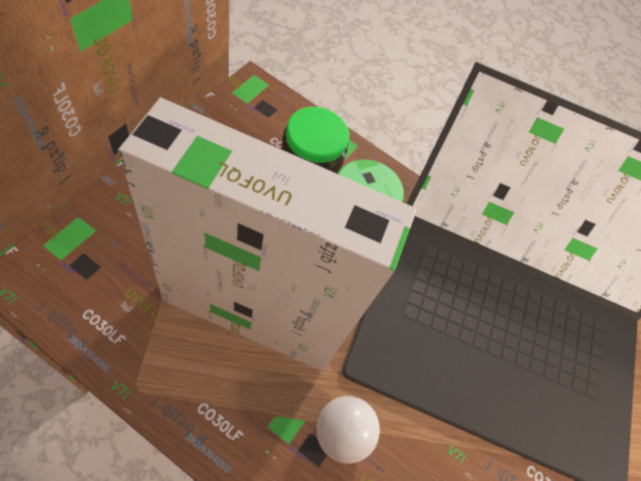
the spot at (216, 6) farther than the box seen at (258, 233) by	0.366 m
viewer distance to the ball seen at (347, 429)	0.501 m
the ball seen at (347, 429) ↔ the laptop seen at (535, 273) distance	0.357 m
